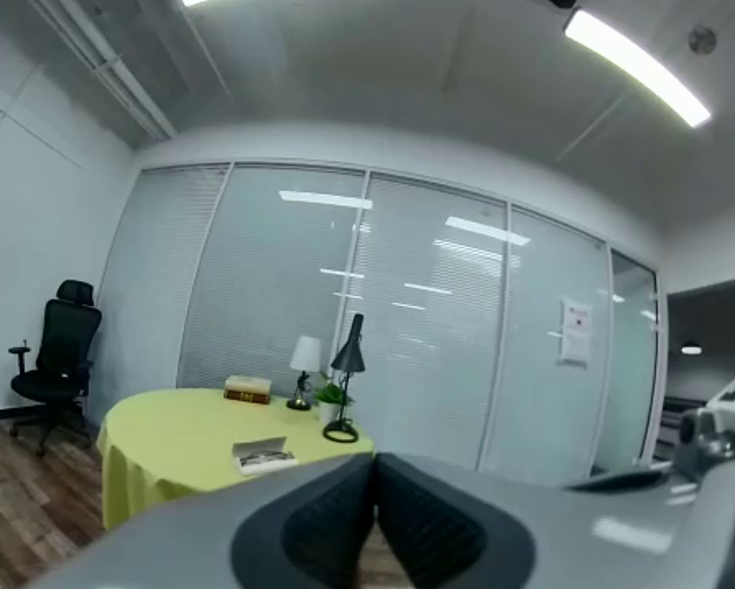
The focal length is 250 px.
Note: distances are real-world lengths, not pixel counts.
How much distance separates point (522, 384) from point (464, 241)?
1.098m

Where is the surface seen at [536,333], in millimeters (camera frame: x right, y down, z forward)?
(1234, 252, 1589)

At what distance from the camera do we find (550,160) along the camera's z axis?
1.983m

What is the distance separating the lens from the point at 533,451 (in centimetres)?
138.2

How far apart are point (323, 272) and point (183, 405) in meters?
1.118

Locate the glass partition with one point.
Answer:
(411, 290)

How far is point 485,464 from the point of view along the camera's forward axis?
1354mm

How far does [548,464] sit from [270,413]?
199.8cm

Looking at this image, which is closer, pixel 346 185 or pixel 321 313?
pixel 321 313

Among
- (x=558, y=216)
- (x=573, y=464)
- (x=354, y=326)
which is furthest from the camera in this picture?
(x=558, y=216)

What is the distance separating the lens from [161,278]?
1.604m

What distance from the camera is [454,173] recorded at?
1869 millimetres

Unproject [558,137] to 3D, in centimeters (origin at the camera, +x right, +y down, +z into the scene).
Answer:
(198.5, -172.5, 206.9)

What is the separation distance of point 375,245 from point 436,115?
1457mm

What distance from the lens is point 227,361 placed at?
1476 millimetres

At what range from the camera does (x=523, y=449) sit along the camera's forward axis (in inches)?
54.50

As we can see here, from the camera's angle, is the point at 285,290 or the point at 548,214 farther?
the point at 548,214

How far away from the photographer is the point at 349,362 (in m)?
0.927
